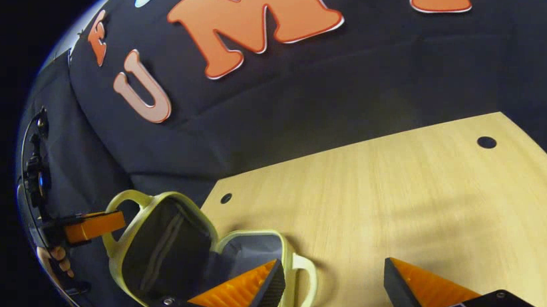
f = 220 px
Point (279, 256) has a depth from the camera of 399mm.
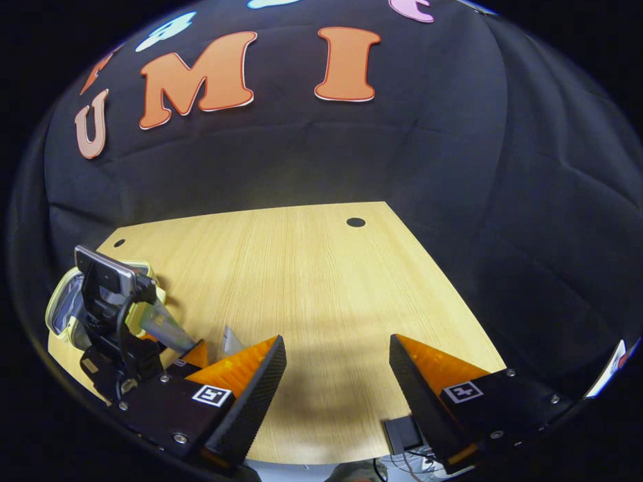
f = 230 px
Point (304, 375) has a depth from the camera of 257mm.
